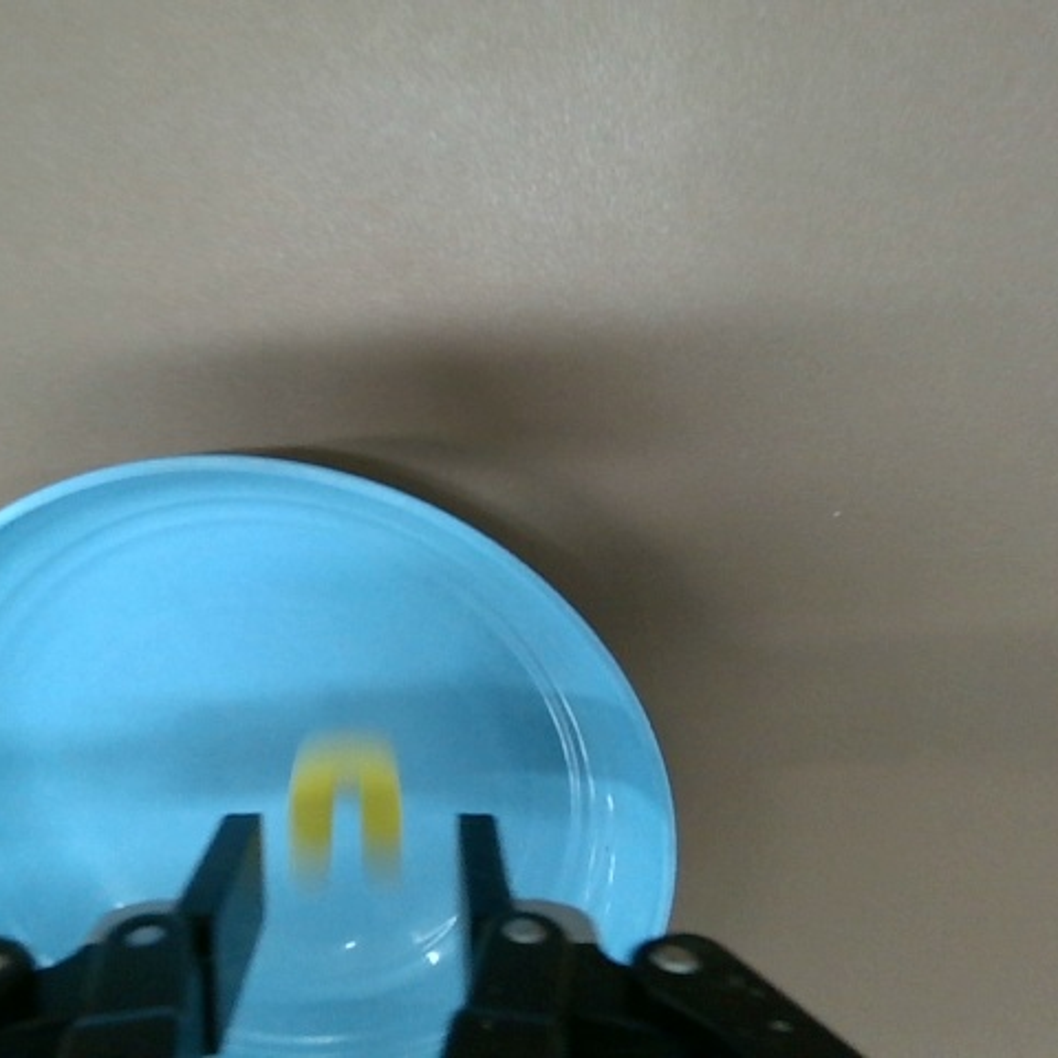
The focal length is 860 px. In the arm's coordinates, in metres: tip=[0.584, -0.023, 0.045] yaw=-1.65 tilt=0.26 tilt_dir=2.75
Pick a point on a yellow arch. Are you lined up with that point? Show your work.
Yellow arch: at (338, 765)
Going straight down, the gripper lands at: (382, 732)
Gap right in the image: about -0.011 m
Gap up in the image: about -0.009 m
Image right, in the arm's axes = (cos(yaw), sin(yaw)) = (cos(-1.65), sin(-1.65)) = (-0.079, -0.997)
Image up, in the arm's axes = (-sin(yaw), cos(yaw)) = (0.997, -0.079)
Move = gap right * image right + gap up * image up = -0.011 * (-0.079, -0.997) + (-0.009) * (0.997, -0.079) = (-0.008, 0.012) m
Goal = tip + move = (0.584, -0.023) + (-0.008, 0.012) = (0.576, -0.011) m
Distance to move = sqrt((-0.008)^2 + 0.012^2) = 0.014 m
Lined up (within 0.02 m)? 0.014 < 0.02, so yes
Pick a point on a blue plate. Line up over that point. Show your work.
Blue plate: at (106, 673)
Going straight down, the gripper lands at: (382, 732)
Gap right in the image: about -0.067 m
Gap up in the image: about 0.015 m
Image right, in the arm's axes = (cos(yaw), sin(yaw)) = (cos(-1.65), sin(-1.65)) = (-0.079, -0.997)
Image up, in the arm's axes = (-sin(yaw), cos(yaw)) = (0.997, -0.079)
Move = gap right * image right + gap up * image up = -0.067 * (-0.079, -0.997) + 0.015 * (0.997, -0.079) = (0.020, 0.066) m
Goal = tip + move = (0.584, -0.023) + (0.020, 0.066) = (0.604, 0.043) m
Distance to move = sqrt(0.020^2 + 0.066^2) = 0.069 m
Lined up already (within 0.02 m)? 0.069 >= 0.02, so no
